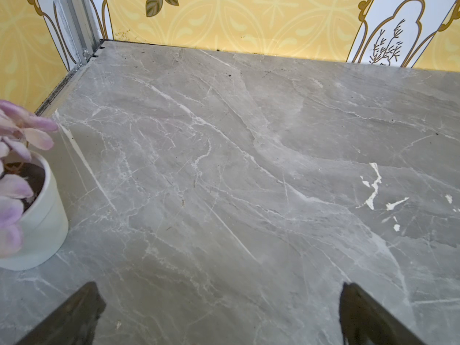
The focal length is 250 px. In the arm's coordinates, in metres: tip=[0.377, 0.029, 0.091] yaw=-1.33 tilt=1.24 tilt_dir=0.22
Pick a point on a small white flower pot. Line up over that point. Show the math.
Small white flower pot: pixel (42, 222)
Spot straight below the gripper: (210, 341)
Error right in the image ≈ -0.112 m
Error up in the image ≈ 0.053 m
Image right, in the arm's axes = (cos(yaw), sin(yaw)) = (cos(-1.33), sin(-1.33)) = (0.238, -0.971)
Image up, in the arm's axes = (-sin(yaw), cos(yaw)) = (0.971, 0.238)
Move = error right × image right + error up × image up = -0.112 × (0.238, -0.971) + 0.053 × (0.971, 0.238) = (0.025, 0.121) m
New position = tip + move = (0.377, 0.029) + (0.025, 0.121) = (0.402, 0.150) m
Distance to move = √(0.025² + 0.121²) = 0.124 m
Lined up to begin with (within 0.02 m)? 0.124 ≥ 0.02, so no
